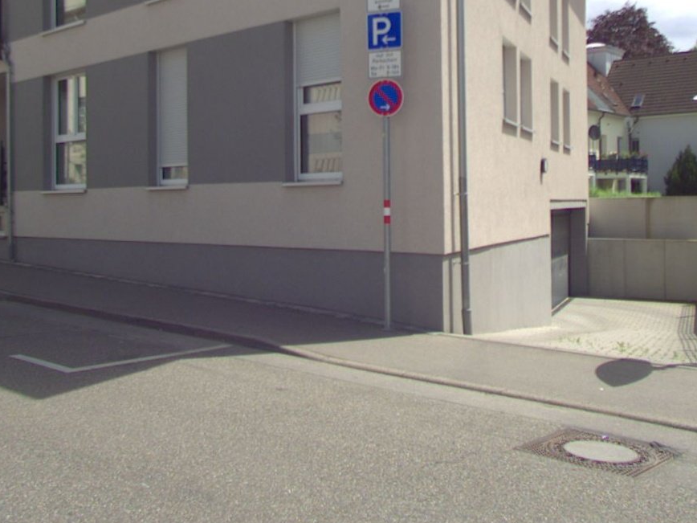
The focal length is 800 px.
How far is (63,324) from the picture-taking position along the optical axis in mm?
10282

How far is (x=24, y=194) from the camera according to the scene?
50.6 ft

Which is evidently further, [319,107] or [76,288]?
[76,288]

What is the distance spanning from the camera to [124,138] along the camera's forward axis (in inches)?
514

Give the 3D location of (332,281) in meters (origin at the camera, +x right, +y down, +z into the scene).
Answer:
(-0.20, 0.23, 10.14)

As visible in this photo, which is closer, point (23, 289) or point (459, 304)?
point (459, 304)

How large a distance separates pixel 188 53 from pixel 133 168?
222 centimetres

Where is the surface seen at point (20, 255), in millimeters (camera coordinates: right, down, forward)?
(-6392, -133, 15609)

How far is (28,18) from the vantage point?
49.1ft

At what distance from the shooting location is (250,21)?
10.9m

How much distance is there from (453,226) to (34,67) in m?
9.73

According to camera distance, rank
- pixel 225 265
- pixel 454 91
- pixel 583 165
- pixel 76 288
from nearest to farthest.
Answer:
pixel 454 91 < pixel 225 265 < pixel 76 288 < pixel 583 165

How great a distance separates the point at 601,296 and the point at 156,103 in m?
12.9

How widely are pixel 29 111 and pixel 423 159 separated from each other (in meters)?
9.40

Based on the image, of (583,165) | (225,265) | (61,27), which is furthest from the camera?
(583,165)

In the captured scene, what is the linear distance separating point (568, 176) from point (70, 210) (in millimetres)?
10383

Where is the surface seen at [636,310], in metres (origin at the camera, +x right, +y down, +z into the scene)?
(6.44, 1.04, 18.14)

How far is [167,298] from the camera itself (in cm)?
1153

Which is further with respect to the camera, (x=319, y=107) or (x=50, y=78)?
(x=50, y=78)

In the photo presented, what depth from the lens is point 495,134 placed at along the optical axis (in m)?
11.1

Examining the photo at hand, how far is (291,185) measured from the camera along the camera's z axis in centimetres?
1047

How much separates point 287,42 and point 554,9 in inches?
318

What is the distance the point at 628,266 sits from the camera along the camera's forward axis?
66.1 feet
